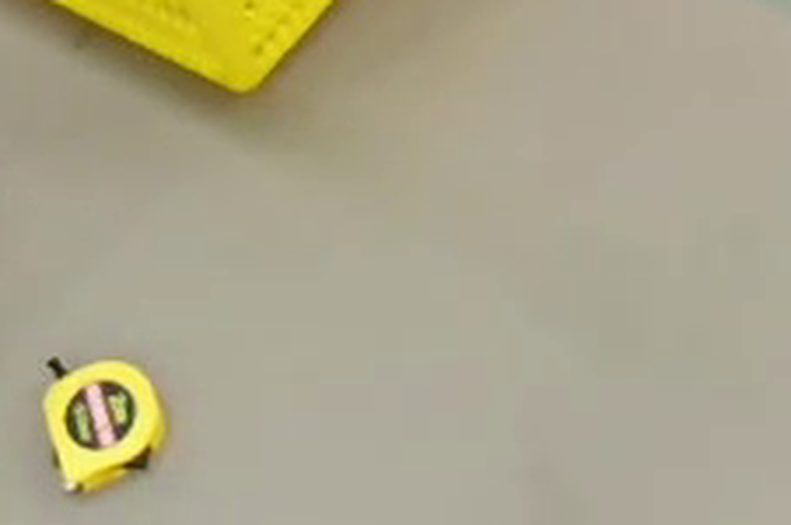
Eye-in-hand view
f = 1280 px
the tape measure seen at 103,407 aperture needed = 6 cm
